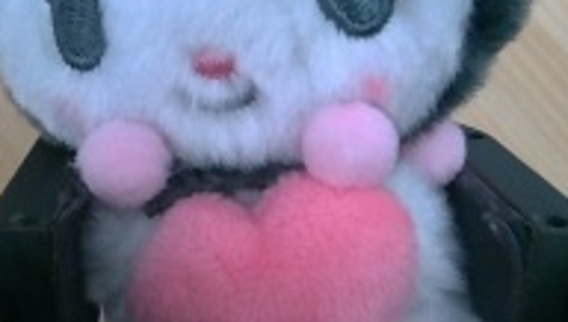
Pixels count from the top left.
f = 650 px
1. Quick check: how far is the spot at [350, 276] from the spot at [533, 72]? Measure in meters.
0.311 m
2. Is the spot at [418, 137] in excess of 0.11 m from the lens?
no
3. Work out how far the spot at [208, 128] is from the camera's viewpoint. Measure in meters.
0.074 m
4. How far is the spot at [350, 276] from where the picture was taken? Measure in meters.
0.071 m
